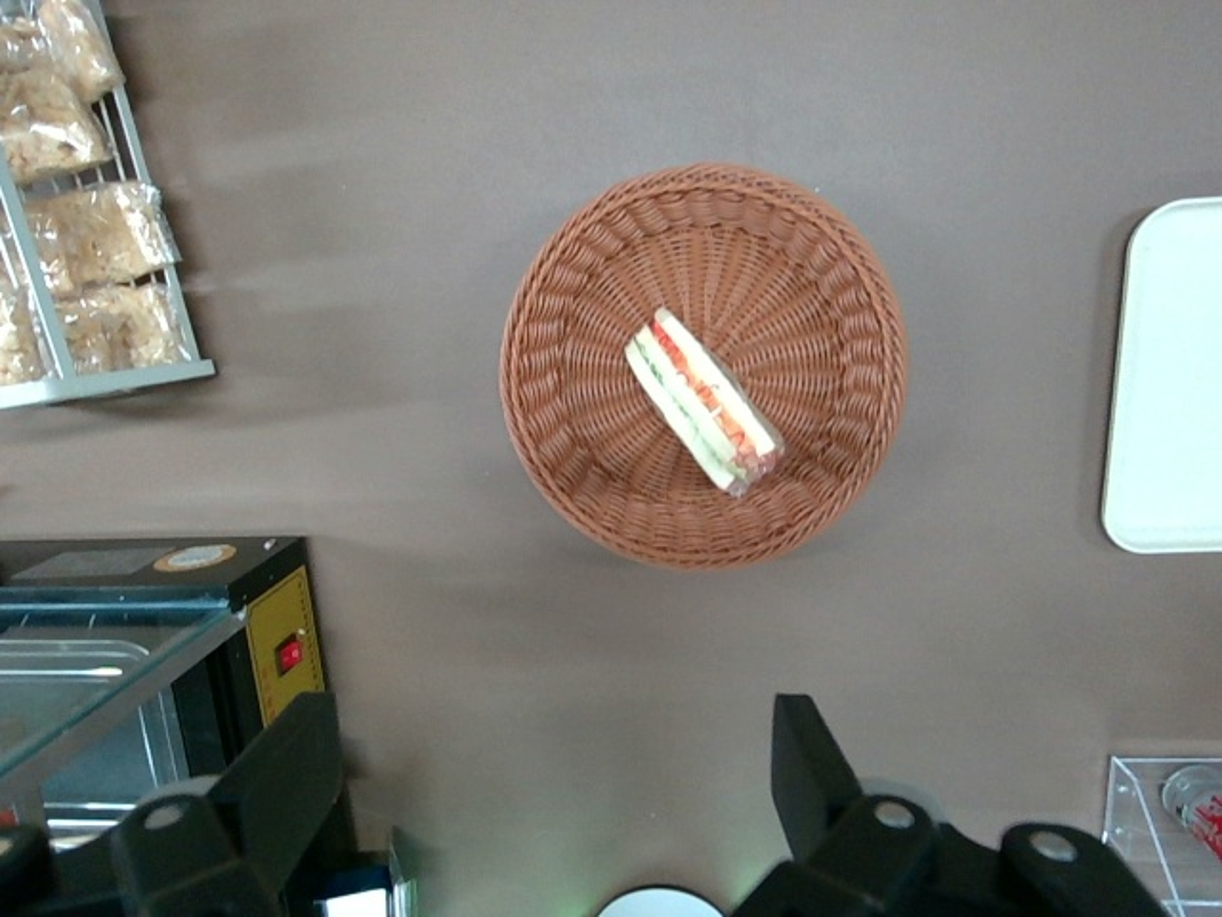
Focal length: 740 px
Prompt: Quick one: is the basket under 49 cm wide?
1. Yes
2. No
Response: 1

Prompt: From the camera, how far is the basket?
1. 59.4 cm
2. 106.3 cm
Response: 1

